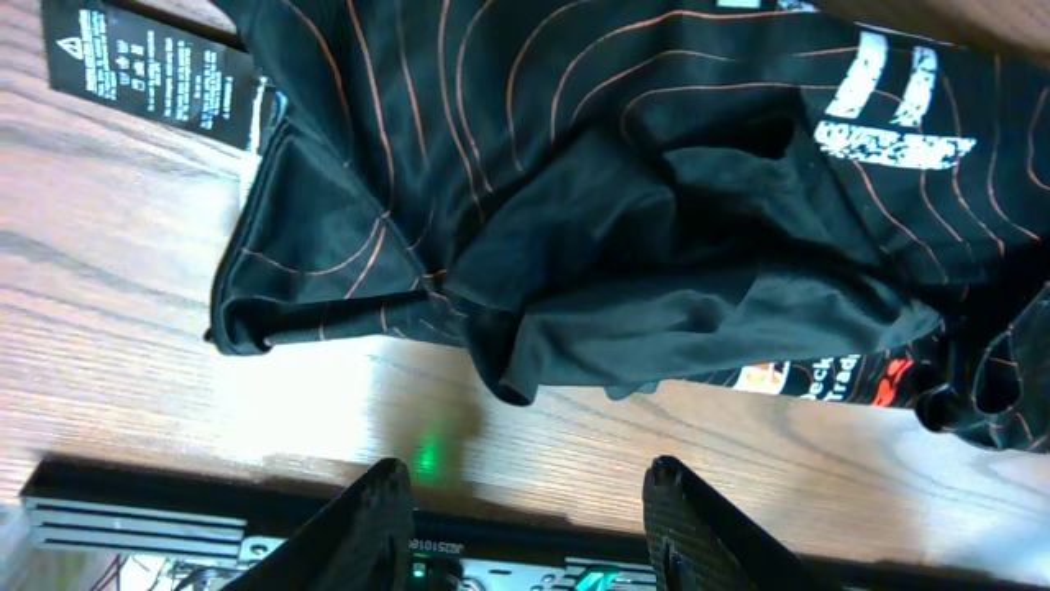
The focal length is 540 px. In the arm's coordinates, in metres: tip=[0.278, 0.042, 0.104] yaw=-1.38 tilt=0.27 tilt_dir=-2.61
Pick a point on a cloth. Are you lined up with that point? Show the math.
Cloth: at (625, 194)
Where the gripper would land: (500, 220)
Offset right in the image ≈ 0.038 m
Offset up in the image ≈ 0.007 m
Image right, in the arm's axes = (cos(yaw), sin(yaw)) = (cos(-1.38), sin(-1.38)) = (0.190, -0.982)
Image up, in the arm's axes = (-sin(yaw), cos(yaw)) = (0.982, 0.190)
Move = offset right × image right + offset up × image up = 0.038 × (0.190, -0.982) + 0.007 × (0.982, 0.190) = (0.014, -0.036) m
Target = tip + move = (0.278, 0.042) + (0.014, -0.036) = (0.292, 0.006) m
Length of the move = √(0.014² + (-0.036)²) = 0.039 m
Lined up (within 0.02 m)? 0.039 ≥ 0.02, so no
